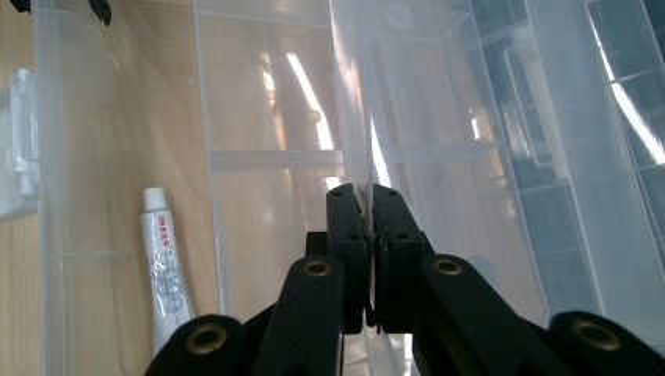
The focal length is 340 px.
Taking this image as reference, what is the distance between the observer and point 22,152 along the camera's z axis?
157 mm

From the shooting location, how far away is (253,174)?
0.293 metres

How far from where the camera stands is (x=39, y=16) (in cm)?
17.6

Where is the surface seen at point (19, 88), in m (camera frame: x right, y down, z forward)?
(-0.149, -0.048, 0.162)

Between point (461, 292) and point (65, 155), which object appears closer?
point (461, 292)

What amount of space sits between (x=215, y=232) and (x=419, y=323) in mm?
224

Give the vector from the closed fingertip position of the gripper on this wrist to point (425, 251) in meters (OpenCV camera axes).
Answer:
(0.013, 0.008, -0.032)

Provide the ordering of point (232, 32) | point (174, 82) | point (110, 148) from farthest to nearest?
point (232, 32) → point (174, 82) → point (110, 148)

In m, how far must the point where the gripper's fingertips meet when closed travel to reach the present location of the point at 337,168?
0.214

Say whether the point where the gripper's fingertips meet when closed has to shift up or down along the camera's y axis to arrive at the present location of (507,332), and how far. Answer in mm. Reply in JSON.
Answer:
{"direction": "down", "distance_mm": 17}

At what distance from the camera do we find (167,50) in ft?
0.947

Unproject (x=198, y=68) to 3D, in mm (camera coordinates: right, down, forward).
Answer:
(-116, -105, 296)

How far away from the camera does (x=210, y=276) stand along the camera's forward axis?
26.3cm

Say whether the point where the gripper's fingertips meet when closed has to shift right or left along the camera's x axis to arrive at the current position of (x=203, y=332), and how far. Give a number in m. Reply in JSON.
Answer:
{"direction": "left", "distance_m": 0.031}

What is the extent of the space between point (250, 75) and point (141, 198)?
141 millimetres

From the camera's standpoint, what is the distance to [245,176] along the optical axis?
29.0 cm

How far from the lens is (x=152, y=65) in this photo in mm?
282

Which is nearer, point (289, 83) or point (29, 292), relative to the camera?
point (29, 292)

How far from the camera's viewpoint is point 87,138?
25.2 centimetres

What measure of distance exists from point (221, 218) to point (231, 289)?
0.056 m

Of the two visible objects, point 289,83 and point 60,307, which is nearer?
point 60,307

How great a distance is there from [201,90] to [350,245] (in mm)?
261

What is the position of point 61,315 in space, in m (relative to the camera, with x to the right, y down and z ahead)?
(-0.118, 0.056, 0.148)

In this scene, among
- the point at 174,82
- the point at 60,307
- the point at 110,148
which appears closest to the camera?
the point at 60,307

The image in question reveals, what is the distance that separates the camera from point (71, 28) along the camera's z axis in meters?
0.232

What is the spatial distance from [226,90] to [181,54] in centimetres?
4.8

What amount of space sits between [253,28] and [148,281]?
241 mm
